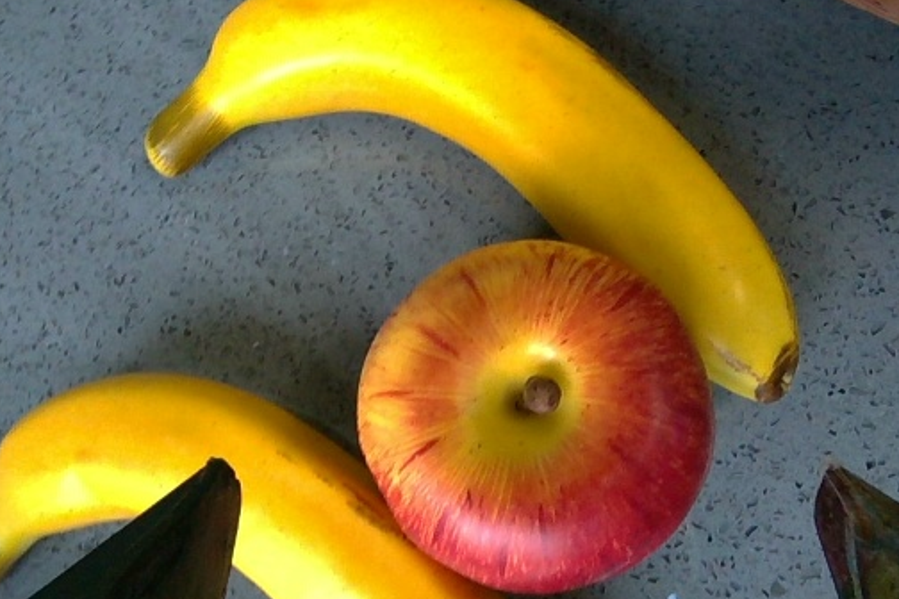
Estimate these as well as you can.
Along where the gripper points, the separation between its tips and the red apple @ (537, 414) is 3.3 cm.
